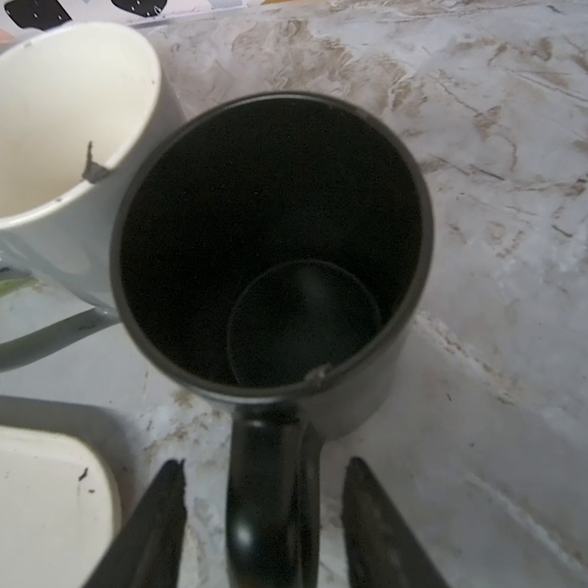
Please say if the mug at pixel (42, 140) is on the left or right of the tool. Going by the photo, left.
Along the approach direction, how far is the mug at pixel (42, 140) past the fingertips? 10.2 cm from the fingertips.
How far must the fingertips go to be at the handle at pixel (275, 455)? The gap is 1.1 cm.
